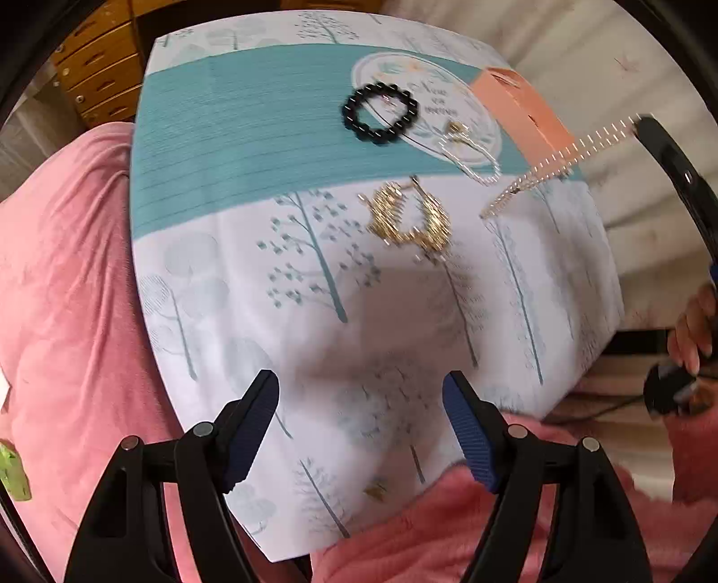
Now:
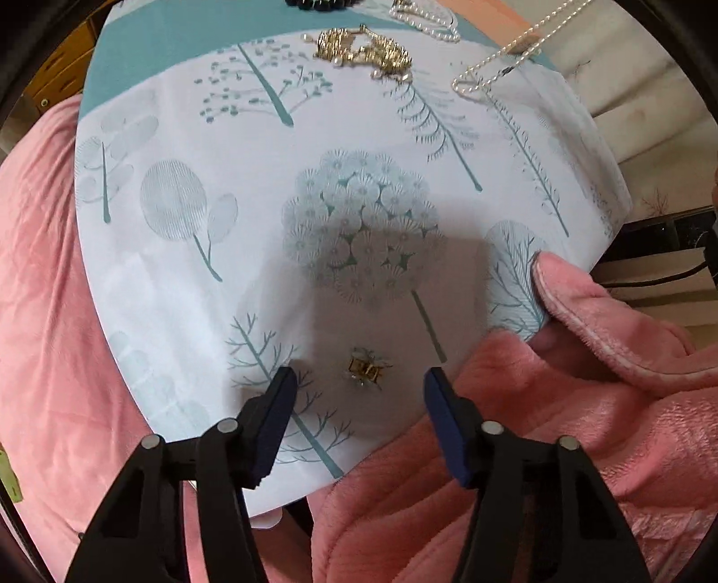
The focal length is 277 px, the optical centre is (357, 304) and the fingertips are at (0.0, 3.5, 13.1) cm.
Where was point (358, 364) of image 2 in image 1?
[371, 490]
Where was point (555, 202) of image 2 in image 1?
[538, 356]
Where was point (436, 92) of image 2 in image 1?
[463, 268]
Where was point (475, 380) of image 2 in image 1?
[438, 498]
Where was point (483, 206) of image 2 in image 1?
[475, 379]
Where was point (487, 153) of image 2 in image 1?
[492, 329]
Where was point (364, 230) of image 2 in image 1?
[387, 410]
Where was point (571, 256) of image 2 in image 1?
[539, 400]
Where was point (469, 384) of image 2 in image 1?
[434, 501]
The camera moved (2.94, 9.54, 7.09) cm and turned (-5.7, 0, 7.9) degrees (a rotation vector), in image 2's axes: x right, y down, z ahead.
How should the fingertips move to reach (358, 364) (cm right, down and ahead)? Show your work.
In image 1: (371, 490)
Lens distortion: too large to triangulate
Depth by eye ≈ 13.4 cm
Right of the camera = (x − centre x) × depth ÷ focal length = (358 − 357) × 13.4 ÷ 277 = 0.0 cm
Down from the camera = (y − centre y) × depth ÷ focal length = (364 − 304) × 13.4 ÷ 277 = 2.9 cm
Offset = (right, down, depth) − fingertips = (0.0, 2.9, 13.4) − (0.0, 3.5, 13.1) = (0.0, -0.6, 0.3) cm
Would closing now pinch that exact spot? yes
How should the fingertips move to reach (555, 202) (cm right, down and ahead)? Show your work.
In image 1: (538, 356)
Lens distortion: too large to triangulate
Depth by eye ≈ 18.8 cm
Right of the camera ≈ 17.6 cm
Down from the camera ≈ -9.0 cm
Offset = (right, down, depth) − fingertips = (17.6, -9.0, 18.8) − (0.0, 3.5, 13.1) = (17.6, -12.5, 5.7) cm
Would closing now pinch that exact spot? no
